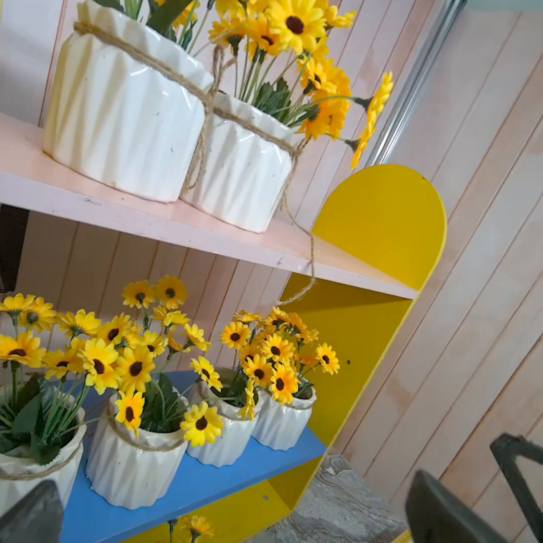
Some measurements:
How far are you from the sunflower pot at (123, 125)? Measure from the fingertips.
6.9 inches
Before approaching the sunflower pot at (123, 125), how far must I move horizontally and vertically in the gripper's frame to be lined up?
2.4 inches to the left / 3.0 inches up
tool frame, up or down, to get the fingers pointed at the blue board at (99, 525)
Down
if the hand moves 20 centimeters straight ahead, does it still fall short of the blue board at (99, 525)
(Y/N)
N
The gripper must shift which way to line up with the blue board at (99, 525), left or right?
Left
